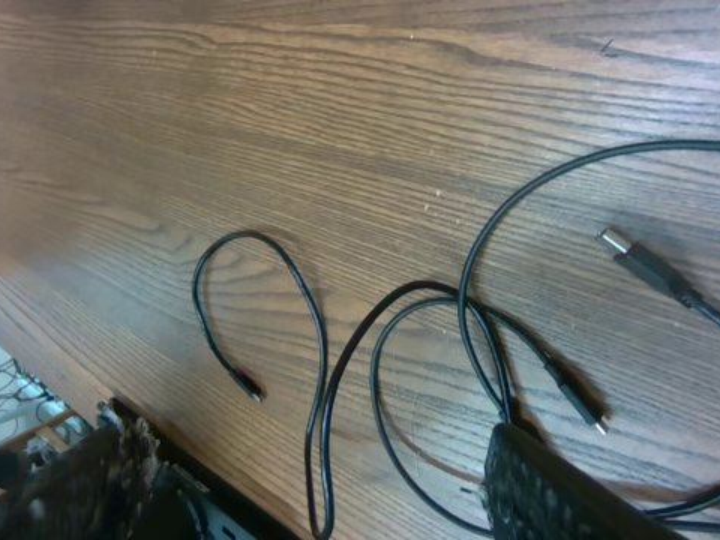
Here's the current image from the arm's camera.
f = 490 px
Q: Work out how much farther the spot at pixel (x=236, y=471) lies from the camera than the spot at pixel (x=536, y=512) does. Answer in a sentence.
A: The gap is 0.33 meters.
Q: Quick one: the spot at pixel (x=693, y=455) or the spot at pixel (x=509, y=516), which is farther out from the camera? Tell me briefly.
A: Looks like the spot at pixel (x=693, y=455).
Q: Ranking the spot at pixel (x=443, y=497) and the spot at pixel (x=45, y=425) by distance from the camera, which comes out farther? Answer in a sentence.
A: The spot at pixel (x=45, y=425) is further away.
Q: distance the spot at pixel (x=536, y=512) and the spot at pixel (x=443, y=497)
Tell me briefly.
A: About 0.25 meters.
